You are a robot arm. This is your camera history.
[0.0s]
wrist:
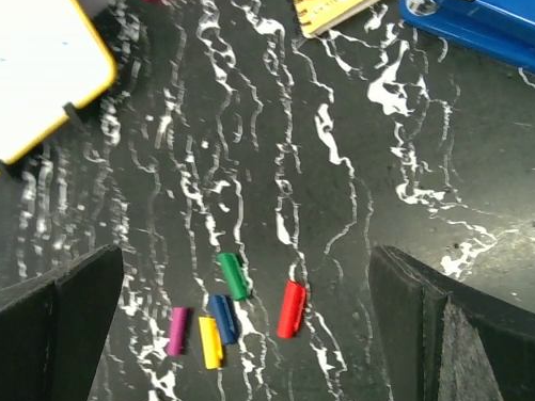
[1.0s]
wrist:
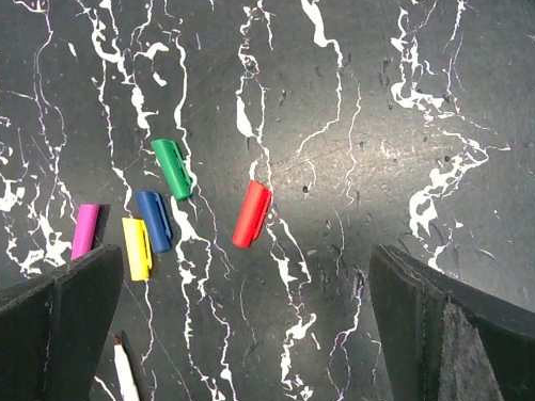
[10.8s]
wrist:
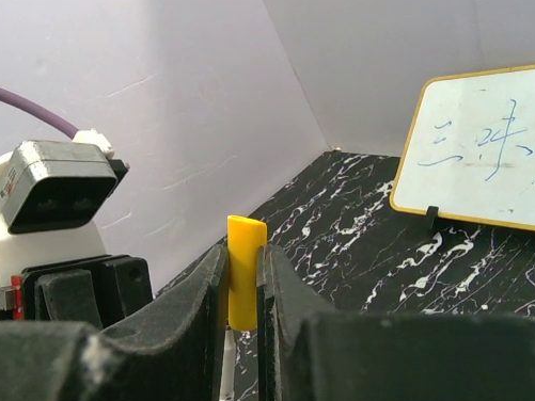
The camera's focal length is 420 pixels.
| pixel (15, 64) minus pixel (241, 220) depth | 485 millimeters |
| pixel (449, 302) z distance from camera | 462 millimeters |
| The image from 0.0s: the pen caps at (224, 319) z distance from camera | 338 millimeters |
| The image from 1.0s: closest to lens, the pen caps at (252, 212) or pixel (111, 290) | pixel (111, 290) |
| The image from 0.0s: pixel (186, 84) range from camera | 425 millimeters |
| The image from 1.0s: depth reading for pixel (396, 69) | 256 millimeters |
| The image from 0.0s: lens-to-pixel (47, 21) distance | 455 millimeters |
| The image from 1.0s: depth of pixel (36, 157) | 296 millimeters |
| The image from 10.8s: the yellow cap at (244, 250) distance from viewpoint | 143 millimeters |
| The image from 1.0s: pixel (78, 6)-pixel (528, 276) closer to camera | pixel (528, 276) |
